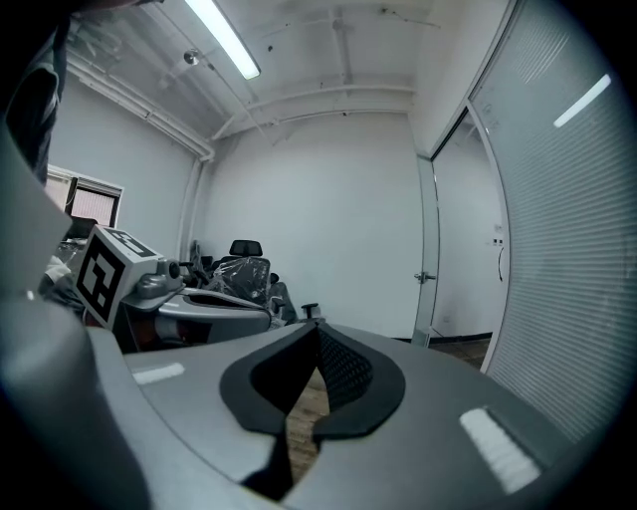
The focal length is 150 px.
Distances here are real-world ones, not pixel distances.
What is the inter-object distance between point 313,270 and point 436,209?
1.495 metres

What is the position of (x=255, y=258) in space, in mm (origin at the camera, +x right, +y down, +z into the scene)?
(-612, 64, 1355)

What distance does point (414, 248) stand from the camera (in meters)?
1.479

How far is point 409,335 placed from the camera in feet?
4.737

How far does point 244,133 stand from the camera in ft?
6.831

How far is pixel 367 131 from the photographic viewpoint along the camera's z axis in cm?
167.5

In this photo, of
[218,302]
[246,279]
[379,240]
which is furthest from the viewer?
[379,240]

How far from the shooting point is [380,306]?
5.056ft

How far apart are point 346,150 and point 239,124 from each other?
1771 mm

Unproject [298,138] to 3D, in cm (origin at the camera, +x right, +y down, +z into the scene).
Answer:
(-31.7, -163.7, 187.0)

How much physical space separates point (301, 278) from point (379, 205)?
1.233 meters

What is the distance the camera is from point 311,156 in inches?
71.20

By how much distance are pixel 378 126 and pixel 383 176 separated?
2.822 feet

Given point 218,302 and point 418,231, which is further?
point 418,231

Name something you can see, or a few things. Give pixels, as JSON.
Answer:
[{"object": "door", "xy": [428, 259]}]

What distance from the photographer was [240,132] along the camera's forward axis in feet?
6.898

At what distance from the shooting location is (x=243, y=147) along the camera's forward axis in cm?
205.5

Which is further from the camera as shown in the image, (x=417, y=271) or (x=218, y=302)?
(x=417, y=271)
